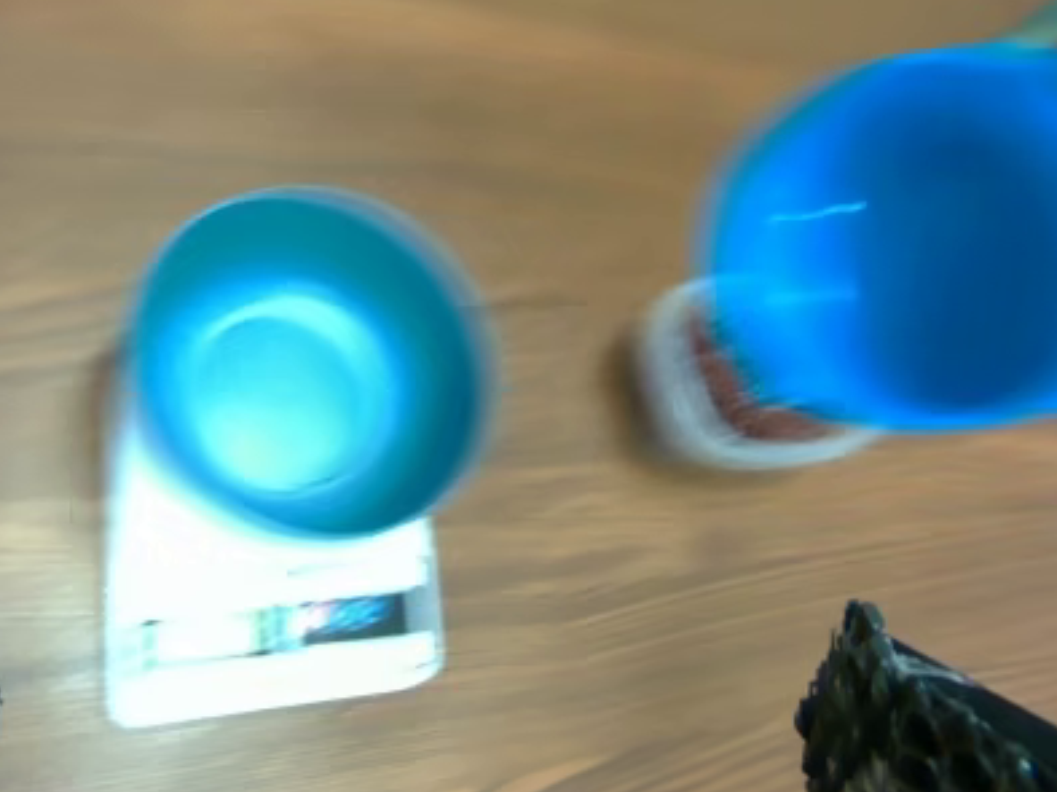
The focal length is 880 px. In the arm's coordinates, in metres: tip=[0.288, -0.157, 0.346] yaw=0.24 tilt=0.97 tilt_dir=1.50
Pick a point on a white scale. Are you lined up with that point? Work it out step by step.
White scale: pixel (264, 618)
Spot straight below the gripper: (92, 750)
Gap right in the image ≈ 0.067 m
Gap up in the image ≈ 0.059 m
Image right, in the arm's axes = (cos(yaw), sin(yaw)) = (cos(0.24), sin(0.24)) = (0.971, 0.238)
Image up, in the arm's axes = (-sin(yaw), cos(yaw)) = (-0.238, 0.971)
Move = gap right × image right + gap up × image up = 0.067 × (0.971, 0.238) + 0.059 × (-0.238, 0.971) = (0.051, 0.073) m
Goal = tip + move = (0.288, -0.157) + (0.051, 0.073) = (0.339, -0.084) m
Distance to move = √(0.051² + 0.073²) = 0.089 m
Lined up (within 0.02 m)? 0.089 ≥ 0.02, so no
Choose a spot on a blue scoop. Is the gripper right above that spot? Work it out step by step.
Blue scoop: pixel (961, 248)
Spot straight below the gripper: (92, 750)
Gap right in the image ≈ 0.148 m
Gap up in the image ≈ 0.104 m
Image right, in the arm's axes = (cos(yaw), sin(yaw)) = (cos(0.24), sin(0.24)) = (0.971, 0.238)
Image up, in the arm's axes = (-sin(yaw), cos(yaw)) = (-0.238, 0.971)
Move = gap right × image right + gap up × image up = 0.148 × (0.971, 0.238) + 0.104 × (-0.238, 0.971) = (0.119, 0.136) m
Goal = tip + move = (0.288, -0.157) + (0.119, 0.136) = (0.407, -0.021) m
Distance to move = √(0.119² + 0.136²) = 0.181 m
Lined up (within 0.02 m)? 0.181 ≥ 0.02, so no
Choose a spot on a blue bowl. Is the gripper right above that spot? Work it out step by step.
Blue bowl: pixel (312, 369)
Spot straight below the gripper: (92, 750)
Gap right in the image ≈ 0.077 m
Gap up in the image ≈ 0.183 m
Image right, in the arm's axes = (cos(yaw), sin(yaw)) = (cos(0.24), sin(0.24)) = (0.971, 0.238)
Image up, in the arm's axes = (-sin(yaw), cos(yaw)) = (-0.238, 0.971)
Move = gap right × image right + gap up × image up = 0.077 × (0.971, 0.238) + 0.183 × (-0.238, 0.971) = (0.031, 0.196) m
Goal = tip + move = (0.288, -0.157) + (0.031, 0.196) = (0.319, 0.039) m
Distance to move = √(0.031² + 0.196²) = 0.198 m
Lined up (within 0.02 m)? 0.198 ≥ 0.02, so no
